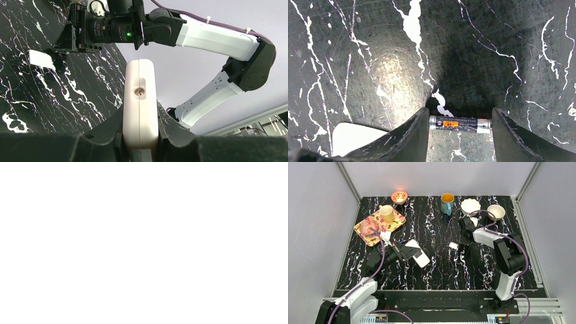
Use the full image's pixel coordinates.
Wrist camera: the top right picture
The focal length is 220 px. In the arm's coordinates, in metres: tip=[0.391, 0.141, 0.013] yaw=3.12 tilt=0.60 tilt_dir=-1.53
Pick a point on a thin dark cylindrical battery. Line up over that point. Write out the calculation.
Thin dark cylindrical battery: at (460, 123)
Going straight down, the gripper lands at: (461, 114)
Error right in the image ≈ -0.001 m
Error up in the image ≈ -0.006 m
Image right, in the arm's axes = (cos(yaw), sin(yaw)) = (cos(3.12), sin(3.12)) = (-1.000, 0.022)
Image up, in the arm's axes = (-sin(yaw), cos(yaw)) = (-0.022, -1.000)
Move = error right * image right + error up * image up = -0.001 * (-1.000, 0.022) + (-0.006) * (-0.022, -1.000) = (0.001, 0.006) m
New position = tip + move = (0.391, 0.141) + (0.001, 0.006) = (0.392, 0.147) m
Length of the move = sqrt(0.001^2 + 0.006^2) = 0.006 m
Already lined up (within 0.02 m)? 0.006 < 0.02, so yes
